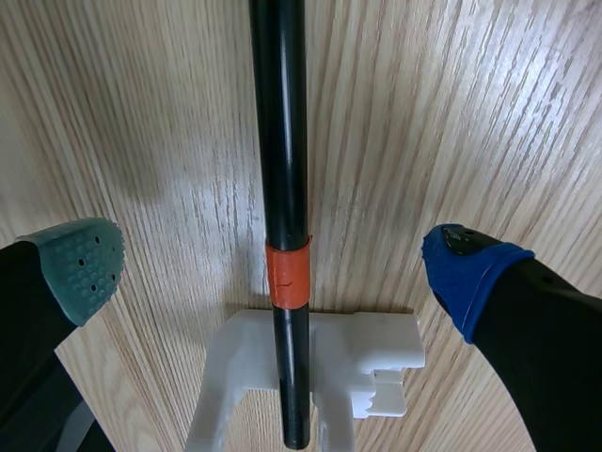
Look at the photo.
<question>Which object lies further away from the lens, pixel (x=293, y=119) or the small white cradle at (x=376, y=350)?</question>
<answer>The small white cradle at (x=376, y=350), I'd say.</answer>
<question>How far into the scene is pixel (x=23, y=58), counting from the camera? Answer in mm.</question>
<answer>That's 96 millimetres.</answer>
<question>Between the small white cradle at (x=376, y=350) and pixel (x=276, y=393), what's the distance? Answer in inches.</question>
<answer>The distance is about 3 inches.</answer>
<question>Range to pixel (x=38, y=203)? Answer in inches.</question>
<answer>About 5 inches from the camera.</answer>
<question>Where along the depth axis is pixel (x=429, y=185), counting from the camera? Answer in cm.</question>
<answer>Pixel (x=429, y=185) sits about 12 centimetres away.</answer>
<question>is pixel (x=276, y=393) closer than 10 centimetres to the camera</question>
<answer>No</answer>
